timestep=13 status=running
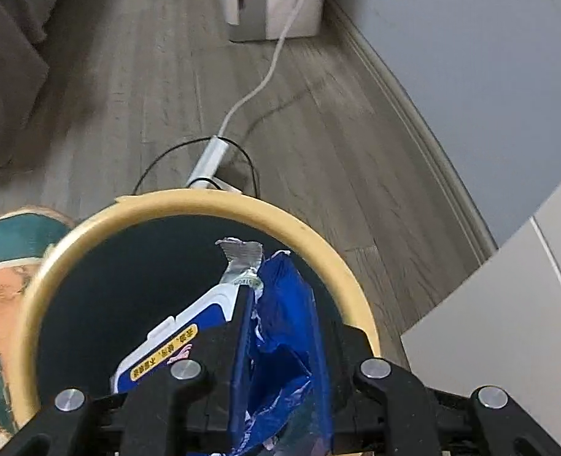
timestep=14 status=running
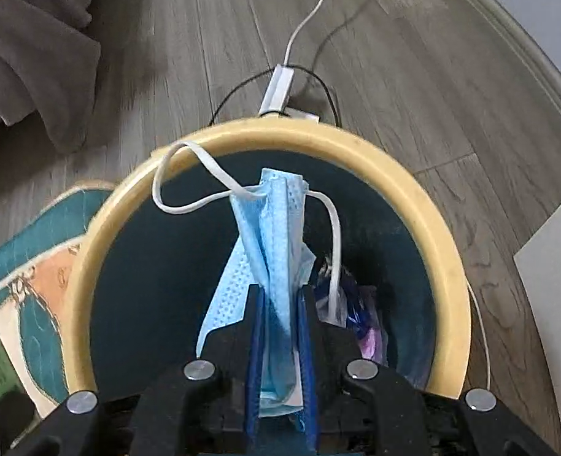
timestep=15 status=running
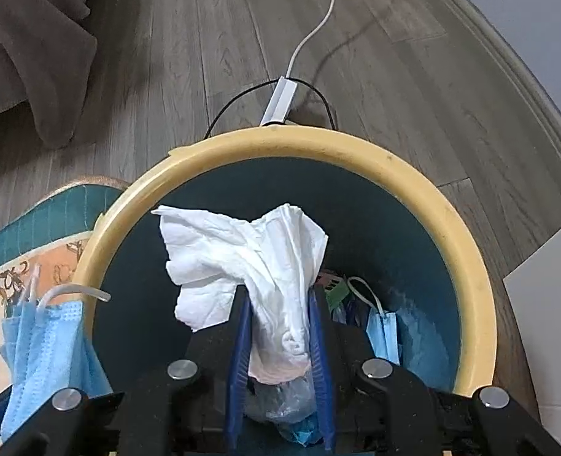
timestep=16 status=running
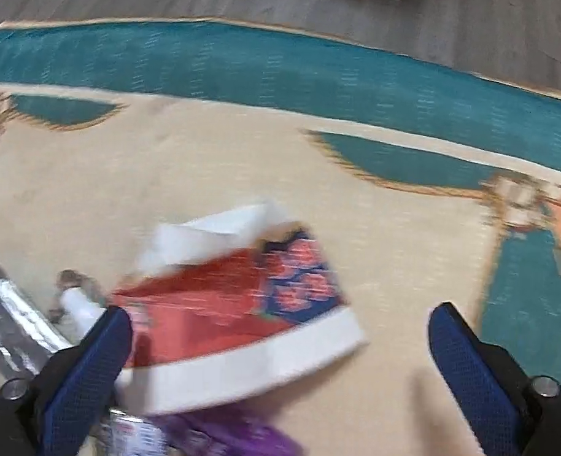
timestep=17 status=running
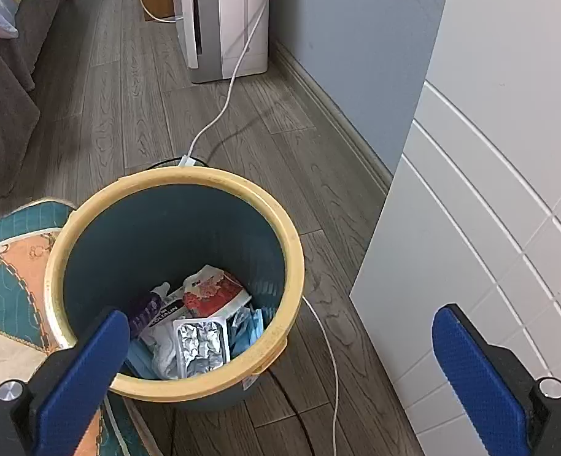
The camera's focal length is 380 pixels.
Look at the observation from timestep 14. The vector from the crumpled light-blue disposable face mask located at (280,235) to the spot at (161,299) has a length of 9 inches.
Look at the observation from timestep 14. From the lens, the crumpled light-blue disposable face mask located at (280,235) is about 5 inches away.
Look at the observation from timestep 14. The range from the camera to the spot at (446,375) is 6 inches.
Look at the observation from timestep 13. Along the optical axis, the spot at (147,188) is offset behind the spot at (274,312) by 19 inches.
